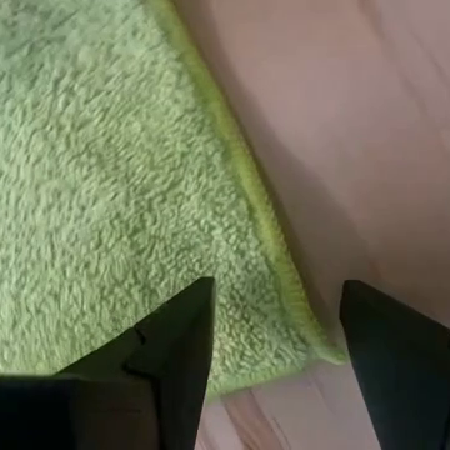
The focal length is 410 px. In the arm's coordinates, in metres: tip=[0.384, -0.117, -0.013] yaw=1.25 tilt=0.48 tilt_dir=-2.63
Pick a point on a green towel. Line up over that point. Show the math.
Green towel: at (56, 193)
Spot straight below the gripper: (288, 299)
Gap right in the image ≈ -0.070 m
Gap up in the image ≈ 0.029 m
Image right, in the arm's axes = (cos(yaw), sin(yaw)) = (cos(1.25), sin(1.25)) = (0.315, 0.949)
Image up, in the arm's axes = (-sin(yaw), cos(yaw)) = (-0.949, 0.315)
Move = gap right · image right + gap up · image up = -0.070 · (0.315, 0.949) + 0.029 · (-0.949, 0.315) = (-0.050, -0.057) m
New position = tip + move = (0.384, -0.117) + (-0.050, -0.057) = (0.334, -0.174) m
Length of the move = √((-0.050)² + (-0.057)²) = 0.076 m
Lined up before moving (within 0.02 m)? 0.076 ≥ 0.02, so no
